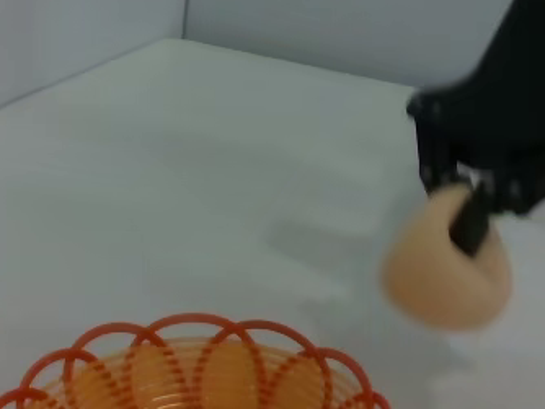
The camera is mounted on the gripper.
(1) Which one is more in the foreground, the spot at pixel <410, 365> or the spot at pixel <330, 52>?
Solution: The spot at pixel <410, 365>.
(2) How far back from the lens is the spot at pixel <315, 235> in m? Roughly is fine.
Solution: 0.63m.
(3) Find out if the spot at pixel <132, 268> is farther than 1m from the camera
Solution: No.
